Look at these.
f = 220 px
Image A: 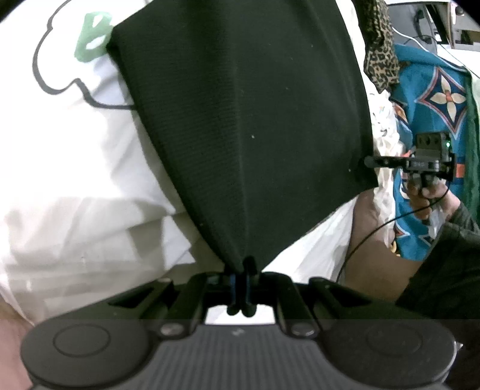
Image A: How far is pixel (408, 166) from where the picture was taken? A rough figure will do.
286 millimetres
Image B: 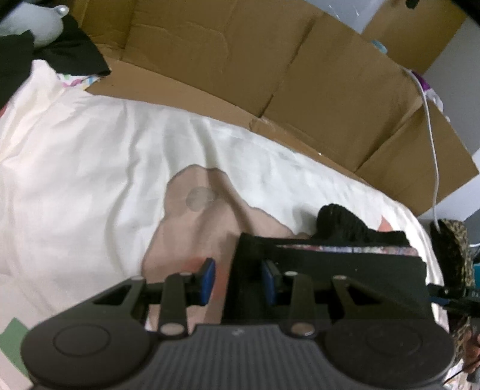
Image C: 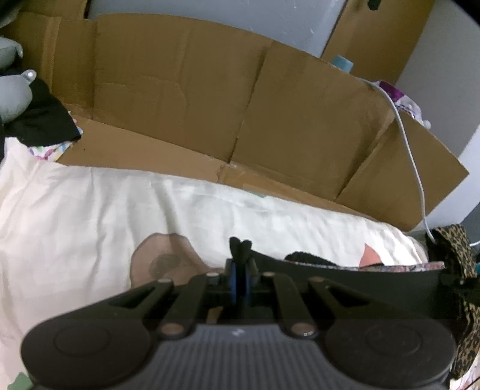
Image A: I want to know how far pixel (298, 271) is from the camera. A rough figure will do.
228 millimetres
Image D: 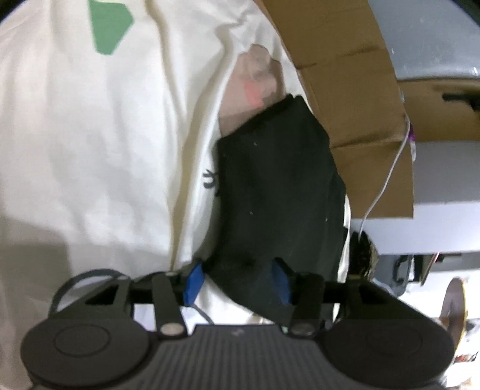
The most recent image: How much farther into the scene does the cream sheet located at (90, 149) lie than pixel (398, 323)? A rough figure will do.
37 millimetres
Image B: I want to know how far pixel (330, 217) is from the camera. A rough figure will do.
216 millimetres
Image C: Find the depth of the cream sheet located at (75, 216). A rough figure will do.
196 millimetres
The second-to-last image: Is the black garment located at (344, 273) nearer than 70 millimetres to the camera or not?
no
